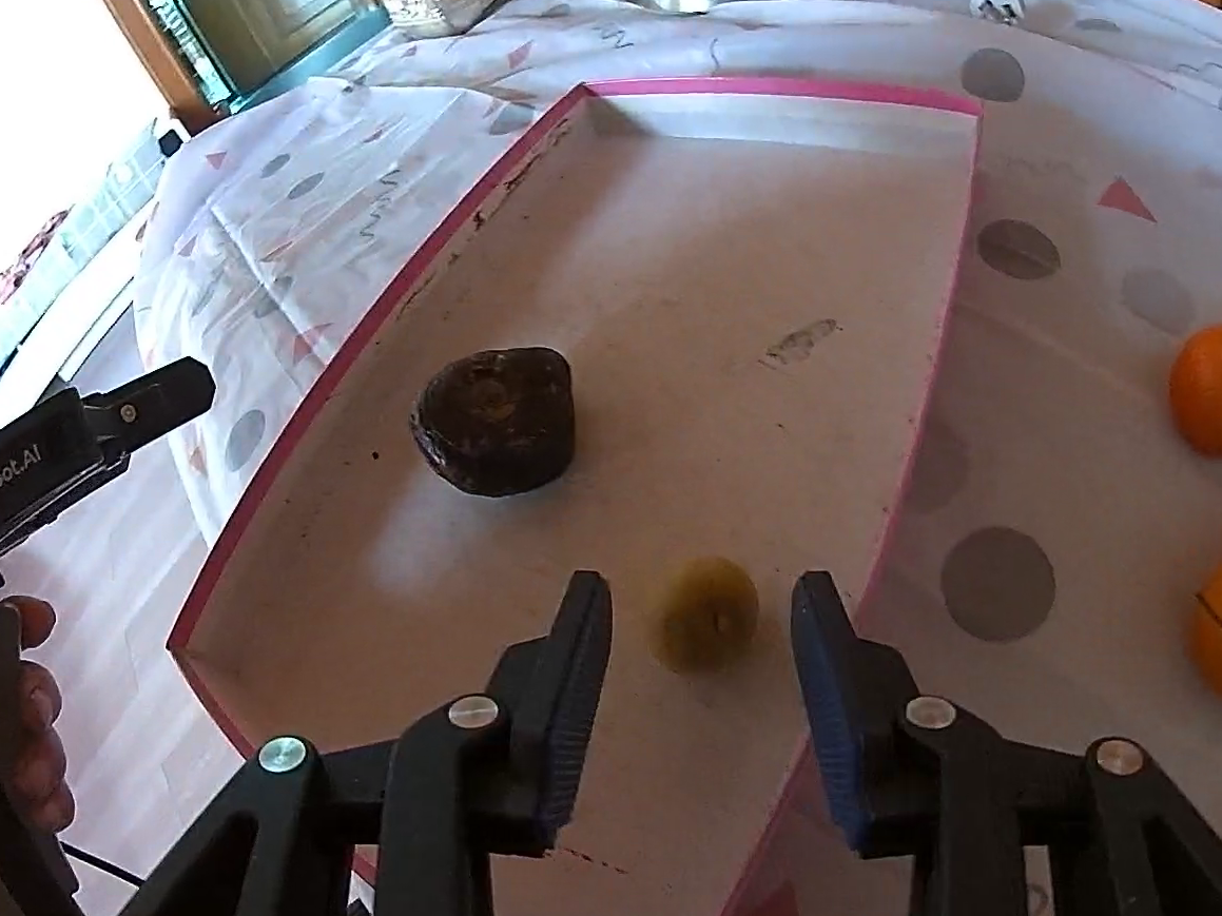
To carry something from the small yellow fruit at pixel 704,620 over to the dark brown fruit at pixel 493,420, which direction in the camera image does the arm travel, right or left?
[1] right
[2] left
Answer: [2]
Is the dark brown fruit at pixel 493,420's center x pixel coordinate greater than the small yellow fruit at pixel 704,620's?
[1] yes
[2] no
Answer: [2]
